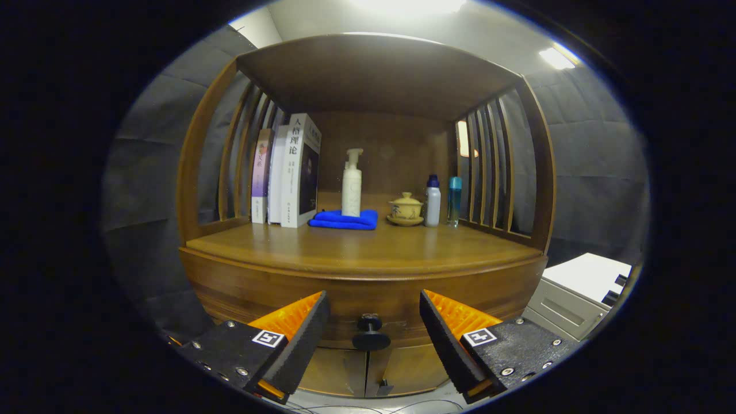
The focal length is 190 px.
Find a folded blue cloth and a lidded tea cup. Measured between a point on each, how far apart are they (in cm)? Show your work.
Folded blue cloth: at (344, 219), depth ≈ 37.7 cm
Lidded tea cup: at (405, 210), depth ≈ 41.9 cm
Gap in the image plane ≈ 13.4 cm
Depth gap = 41.9 - 37.7 = 4.2 cm
Distance = √(gap in the image plane² + depth gap²) = √(13.4² + 4.2²) = 14.0 cm
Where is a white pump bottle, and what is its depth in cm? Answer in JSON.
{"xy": [352, 184], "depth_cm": 40.7}
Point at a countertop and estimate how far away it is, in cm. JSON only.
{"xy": [368, 250], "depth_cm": 24.6}
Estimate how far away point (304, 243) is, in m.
0.253
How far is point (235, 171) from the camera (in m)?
0.283
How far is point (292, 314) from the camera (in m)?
0.102
